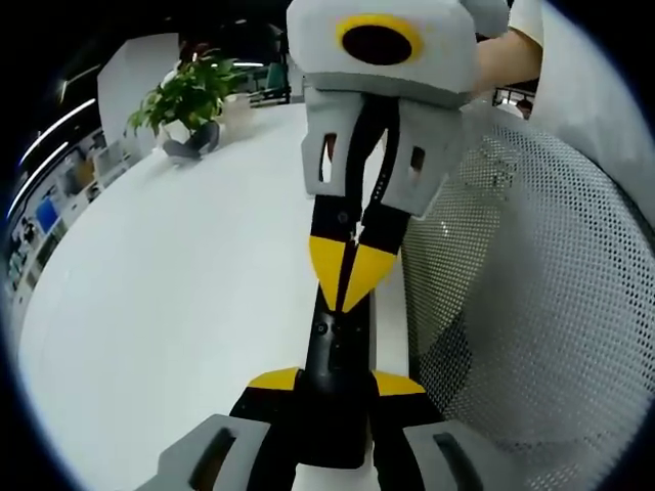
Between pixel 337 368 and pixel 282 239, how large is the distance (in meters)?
0.143

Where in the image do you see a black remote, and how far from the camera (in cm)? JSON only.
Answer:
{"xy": [338, 353], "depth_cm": 11.9}

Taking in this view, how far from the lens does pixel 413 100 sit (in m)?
0.080

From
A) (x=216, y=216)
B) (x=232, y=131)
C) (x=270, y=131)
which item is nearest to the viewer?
(x=216, y=216)

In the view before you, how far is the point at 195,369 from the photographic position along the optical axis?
4.79 inches

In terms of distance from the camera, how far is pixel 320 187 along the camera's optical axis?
0.372 feet

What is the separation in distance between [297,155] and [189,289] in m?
0.318

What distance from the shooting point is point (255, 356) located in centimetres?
13.5

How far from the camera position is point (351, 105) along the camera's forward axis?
0.302ft

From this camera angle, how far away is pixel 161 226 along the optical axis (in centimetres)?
23.8

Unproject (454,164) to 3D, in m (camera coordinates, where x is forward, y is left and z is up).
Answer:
(0.090, -0.059, 0.051)

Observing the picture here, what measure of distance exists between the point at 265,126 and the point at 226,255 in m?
0.647

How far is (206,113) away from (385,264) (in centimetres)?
62.9

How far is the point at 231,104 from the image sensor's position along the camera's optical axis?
40.8 centimetres

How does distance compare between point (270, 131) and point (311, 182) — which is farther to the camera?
point (270, 131)

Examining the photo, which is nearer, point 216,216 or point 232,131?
point 216,216

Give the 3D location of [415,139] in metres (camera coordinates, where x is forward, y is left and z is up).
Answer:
(0.091, -0.038, 0.062)

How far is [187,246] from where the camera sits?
0.209 meters

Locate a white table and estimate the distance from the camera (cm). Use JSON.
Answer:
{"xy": [174, 307], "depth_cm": 15.6}
